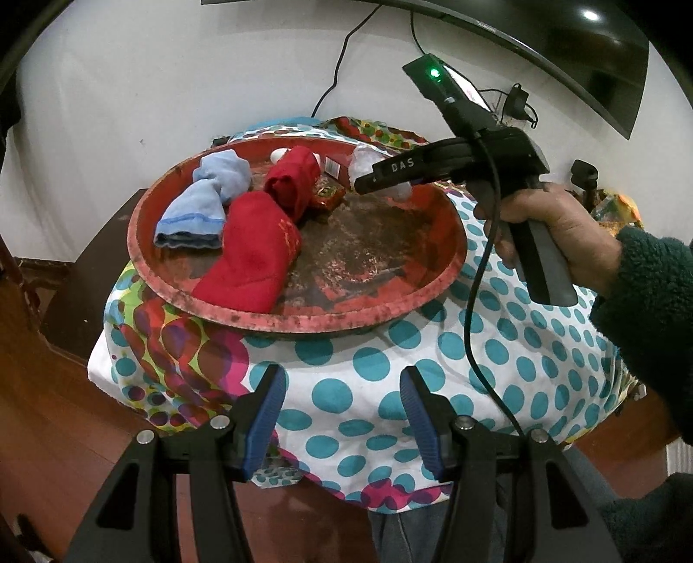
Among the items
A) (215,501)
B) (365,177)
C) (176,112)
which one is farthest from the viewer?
(176,112)

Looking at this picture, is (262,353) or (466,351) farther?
(466,351)

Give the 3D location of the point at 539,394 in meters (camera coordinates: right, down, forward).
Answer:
(0.163, 0.080, 0.164)

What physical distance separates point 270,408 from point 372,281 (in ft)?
0.465

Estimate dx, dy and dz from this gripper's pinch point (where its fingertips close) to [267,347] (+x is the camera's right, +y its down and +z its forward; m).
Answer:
(-0.047, -0.003, 0.032)

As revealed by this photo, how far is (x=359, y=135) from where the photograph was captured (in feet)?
1.527

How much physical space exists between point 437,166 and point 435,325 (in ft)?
0.381

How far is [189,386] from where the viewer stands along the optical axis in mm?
167

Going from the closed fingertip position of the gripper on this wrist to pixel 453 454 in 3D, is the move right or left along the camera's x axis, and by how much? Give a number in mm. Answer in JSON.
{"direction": "right", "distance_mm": 33}

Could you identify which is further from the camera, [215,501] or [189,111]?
[189,111]

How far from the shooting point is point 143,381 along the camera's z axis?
8.44 inches

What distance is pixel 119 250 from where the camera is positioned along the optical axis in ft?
1.277

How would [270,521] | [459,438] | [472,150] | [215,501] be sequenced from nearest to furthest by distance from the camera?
[215,501]
[459,438]
[472,150]
[270,521]

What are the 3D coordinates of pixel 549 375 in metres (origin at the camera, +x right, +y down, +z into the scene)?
(0.185, 0.069, 0.176)

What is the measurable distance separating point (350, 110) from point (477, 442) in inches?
22.14

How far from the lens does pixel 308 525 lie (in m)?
0.501

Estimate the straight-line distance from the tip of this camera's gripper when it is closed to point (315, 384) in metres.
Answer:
0.032

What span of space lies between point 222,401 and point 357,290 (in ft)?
0.430

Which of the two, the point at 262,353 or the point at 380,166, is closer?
the point at 262,353

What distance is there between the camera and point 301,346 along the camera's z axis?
0.548 feet

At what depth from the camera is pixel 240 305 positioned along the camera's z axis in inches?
5.51

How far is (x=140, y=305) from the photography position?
0.162 metres

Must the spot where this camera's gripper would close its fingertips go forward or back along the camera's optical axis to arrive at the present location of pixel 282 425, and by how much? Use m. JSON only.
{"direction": "forward", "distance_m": 0.028}

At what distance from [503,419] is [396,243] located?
7.34 inches

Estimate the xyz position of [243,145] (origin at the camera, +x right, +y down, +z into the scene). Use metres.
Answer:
(-0.134, -0.208, 0.301)

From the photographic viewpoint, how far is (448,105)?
0.135 metres

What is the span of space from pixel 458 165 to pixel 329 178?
217 mm
